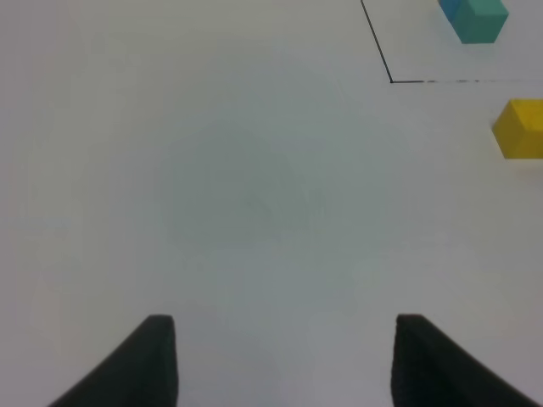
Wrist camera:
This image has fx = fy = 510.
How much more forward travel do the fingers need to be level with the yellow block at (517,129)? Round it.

36 centimeters

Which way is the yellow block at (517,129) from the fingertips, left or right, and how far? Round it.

right by 22 centimeters

